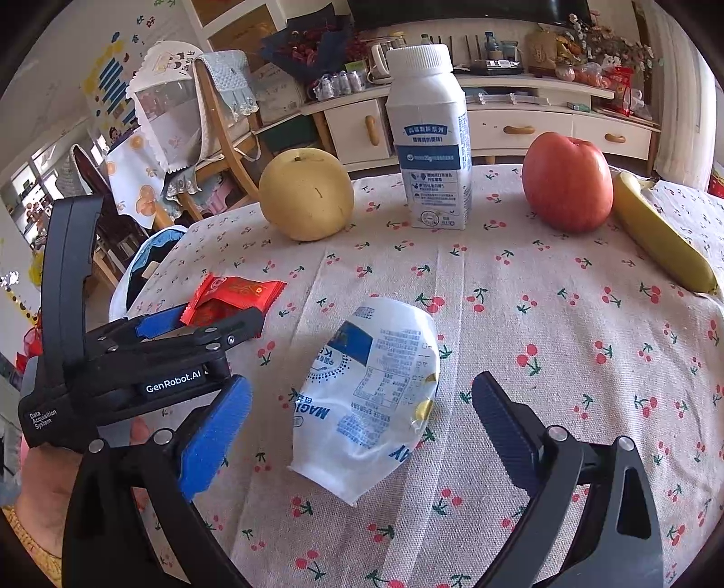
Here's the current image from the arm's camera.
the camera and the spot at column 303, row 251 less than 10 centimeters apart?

no

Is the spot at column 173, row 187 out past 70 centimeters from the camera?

yes

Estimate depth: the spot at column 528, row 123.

84.2 centimeters

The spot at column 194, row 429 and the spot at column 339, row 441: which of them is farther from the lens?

the spot at column 339, row 441

